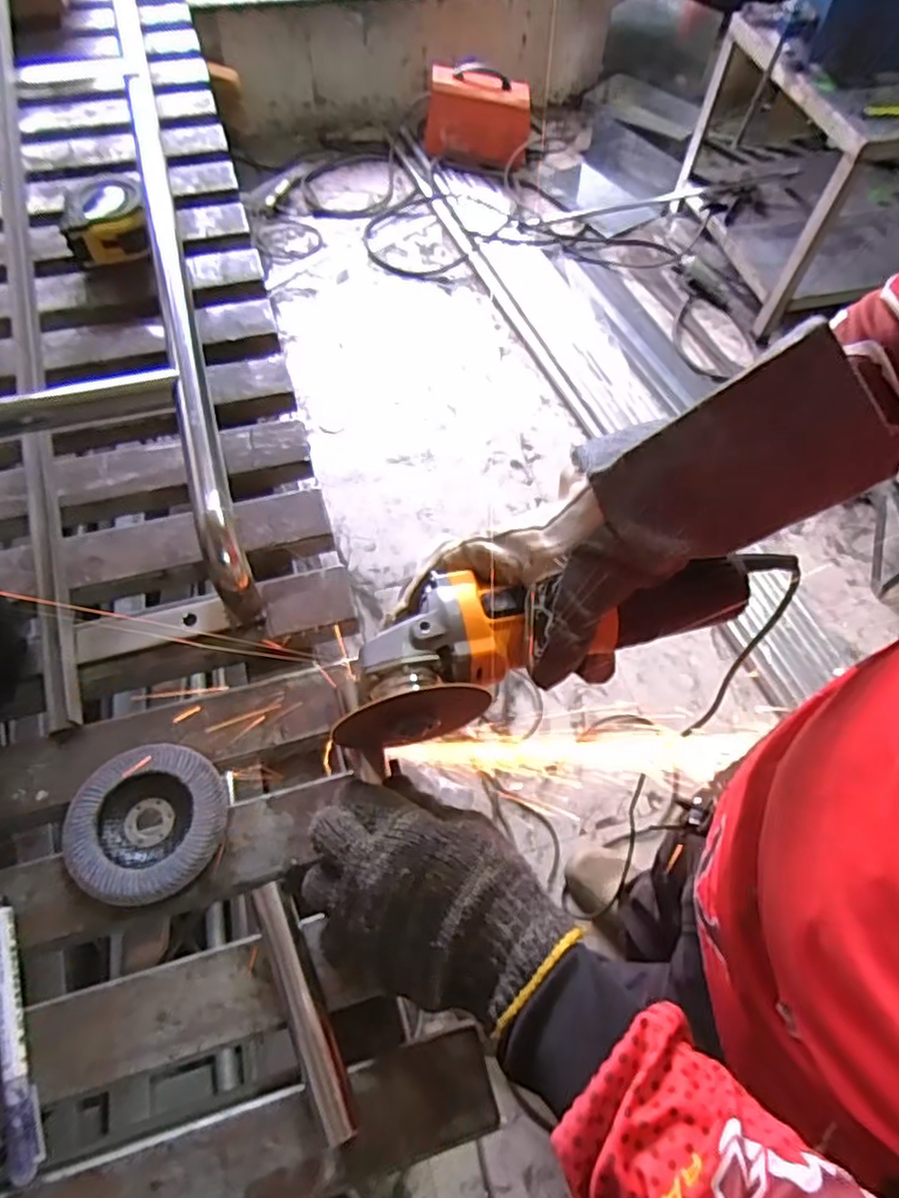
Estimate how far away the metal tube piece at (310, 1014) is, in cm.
36.8
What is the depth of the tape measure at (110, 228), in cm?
64.9
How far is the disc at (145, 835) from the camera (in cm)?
41.1
